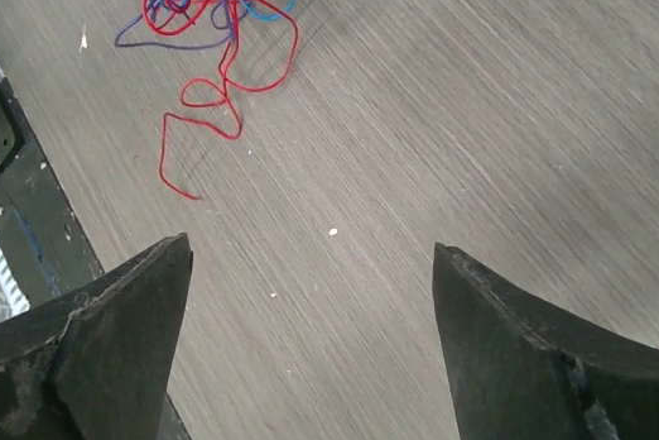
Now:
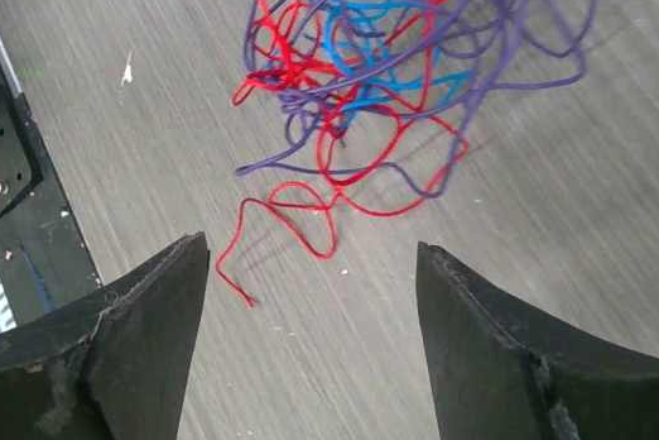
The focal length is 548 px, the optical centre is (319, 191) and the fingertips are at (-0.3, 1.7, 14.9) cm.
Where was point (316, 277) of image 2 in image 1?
[230, 162]
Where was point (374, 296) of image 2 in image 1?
[271, 165]
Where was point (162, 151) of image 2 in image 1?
[113, 95]
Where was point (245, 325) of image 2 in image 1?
[184, 215]
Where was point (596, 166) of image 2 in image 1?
[405, 27]
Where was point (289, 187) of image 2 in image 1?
[194, 84]
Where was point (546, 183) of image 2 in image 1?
[372, 45]
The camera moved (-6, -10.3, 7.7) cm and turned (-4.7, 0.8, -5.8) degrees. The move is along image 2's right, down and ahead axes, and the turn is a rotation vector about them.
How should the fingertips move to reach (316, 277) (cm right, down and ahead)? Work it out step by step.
In image 1: (230, 162)
Lens distortion: small
Corrected for the turn = (230, 162) rotated by (4.7, -0.8, 5.8) degrees = (227, 107)
Parallax in y = 107 - 277 = -170 px
Pixels from centre = 107 - 191 = -84 px
Depth = (focal length * move down - pixels from centre * move ahead) / parallax = (548 * (-10.3) - (-84) * 7.7) / (-170) = (-5644.4 - (-646.8)) / (-170) = -4997.6 / (-170) = 29.4 cm
Right of the camera = (x - centre x) * depth / focal length = (316 - 319) * 29.4 / 548 = -0.2 cm
Down from the camera = (y - centre y) * depth / focal length = (277 - 191) * 29.4 / 548 = 4.6 cm
From the fingertips = (right, down, depth) - fingertips = (-0.2, 4.6, 29.4) - (-0.3, 1.7, 14.9) = (0.1, 2.9, 14.5) cm
Would closing now pinch that exact spot? no
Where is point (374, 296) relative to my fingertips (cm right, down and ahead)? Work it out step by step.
In image 1: (271, 165)
Lens distortion: small
Corrected for the turn = (271, 165) rotated by (4.7, -0.8, 5.8) degrees = (268, 115)
Parallax in y = 115 - 296 = -181 px
Pixels from centre = 115 - 191 = -76 px
Depth = (focal length * move down - pixels from centre * move ahead) / parallax = (548 * (-10.3) - (-76) * 7.7) / (-181) = (-5644.4 - (-585.2)) / (-181) = -5059.2 / (-181) = 28.0 cm
Right of the camera = (x - centre x) * depth / focal length = (374 - 319) * 28.0 / 548 = 2.8 cm
Down from the camera = (y - centre y) * depth / focal length = (296 - 191) * 28.0 / 548 = 5.4 cm
From the fingertips = (right, down, depth) - fingertips = (2.8, 5.4, 28.0) - (-0.3, 1.7, 14.9) = (3.1, 3.7, 13.1) cm
Would closing now pinch that exact spot? no
